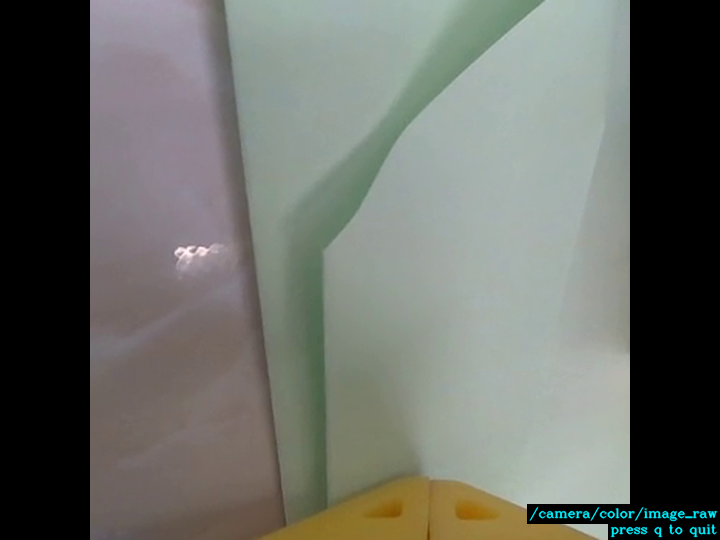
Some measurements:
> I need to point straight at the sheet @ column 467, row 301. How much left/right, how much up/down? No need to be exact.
right: 0 inches, up: 1 inch
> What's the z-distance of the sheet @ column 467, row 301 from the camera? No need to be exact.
~4 inches
